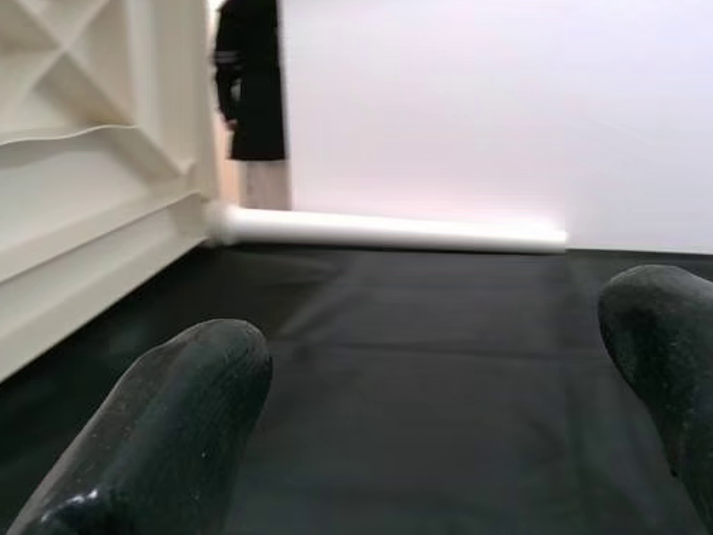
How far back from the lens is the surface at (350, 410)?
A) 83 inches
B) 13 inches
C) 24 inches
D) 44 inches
B
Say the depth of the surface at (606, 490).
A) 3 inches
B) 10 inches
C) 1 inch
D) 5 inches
B
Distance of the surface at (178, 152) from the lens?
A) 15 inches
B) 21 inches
B
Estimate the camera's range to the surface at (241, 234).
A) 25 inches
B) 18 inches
A
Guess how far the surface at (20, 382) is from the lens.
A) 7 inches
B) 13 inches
B
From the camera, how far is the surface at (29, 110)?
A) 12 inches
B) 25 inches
A
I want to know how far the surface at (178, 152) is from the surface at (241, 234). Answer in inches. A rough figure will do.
5 inches
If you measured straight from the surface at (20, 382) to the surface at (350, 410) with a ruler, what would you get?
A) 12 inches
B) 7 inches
B
